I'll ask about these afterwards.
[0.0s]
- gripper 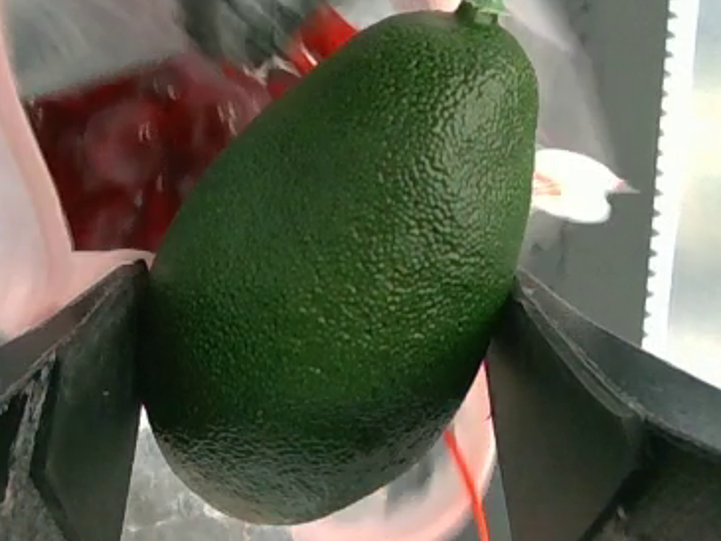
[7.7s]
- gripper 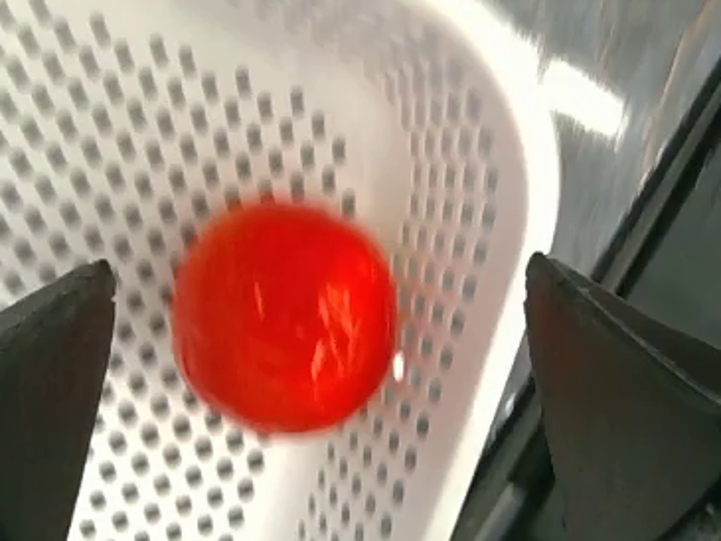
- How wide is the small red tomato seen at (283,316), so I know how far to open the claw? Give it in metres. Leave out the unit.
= 0.071
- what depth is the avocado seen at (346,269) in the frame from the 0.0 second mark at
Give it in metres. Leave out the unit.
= 0.111
